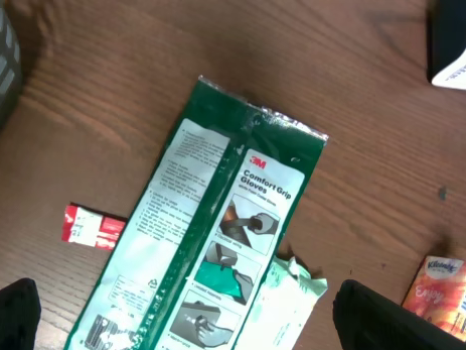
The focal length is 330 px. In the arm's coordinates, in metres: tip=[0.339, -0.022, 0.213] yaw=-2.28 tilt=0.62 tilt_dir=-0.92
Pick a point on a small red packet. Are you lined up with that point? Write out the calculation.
Small red packet: pixel (94, 228)
Where the gripper would land if it went straight down: (149, 253)
Error right in the picture ≈ -0.052 m
Error up in the picture ≈ 0.022 m
Picture right, in the arm's axes = (cos(yaw), sin(yaw)) = (cos(-2.28), sin(-2.28)) = (-0.651, -0.759)
Picture up, in the arm's axes = (-sin(yaw), cos(yaw)) = (0.759, -0.651)
Move = error right × picture right + error up × picture up = -0.052 × (-0.651, -0.759) + 0.022 × (0.759, -0.651) = (0.051, 0.025) m
Goal = tip + move = (0.339, -0.022) + (0.051, 0.025) = (0.390, 0.003) m
Distance to move = √(0.051² + 0.025²) = 0.057 m
Lined up (within 0.02 m)? 0.057 ≥ 0.02, so no
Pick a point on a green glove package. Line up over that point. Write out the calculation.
Green glove package: pixel (165, 314)
Where the gripper would land if it went straight down: (149, 253)
Error right in the picture ≈ 0.014 m
Error up in the picture ≈ -0.051 m
Picture right, in the arm's axes = (cos(yaw), sin(yaw)) = (cos(-2.28), sin(-2.28)) = (-0.651, -0.759)
Picture up, in the arm's axes = (-sin(yaw), cos(yaw)) = (0.759, -0.651)
Move = error right × picture right + error up × picture up = 0.014 × (-0.651, -0.759) + (-0.051) × (0.759, -0.651) = (-0.048, 0.023) m
Goal = tip + move = (0.339, -0.022) + (-0.048, 0.023) = (0.291, 0.001) m
Distance to move = √((-0.048)² + 0.023²) = 0.053 m
Already lined up (within 0.02 m)? 0.053 ≥ 0.02, so no
